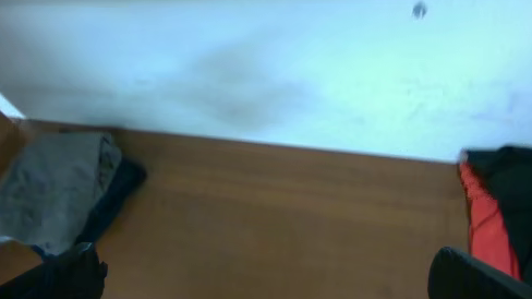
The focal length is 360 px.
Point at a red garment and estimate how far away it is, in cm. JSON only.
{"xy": [490, 244], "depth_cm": 56.4}
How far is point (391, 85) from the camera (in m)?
0.577
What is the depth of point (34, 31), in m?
0.718
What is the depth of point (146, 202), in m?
0.761
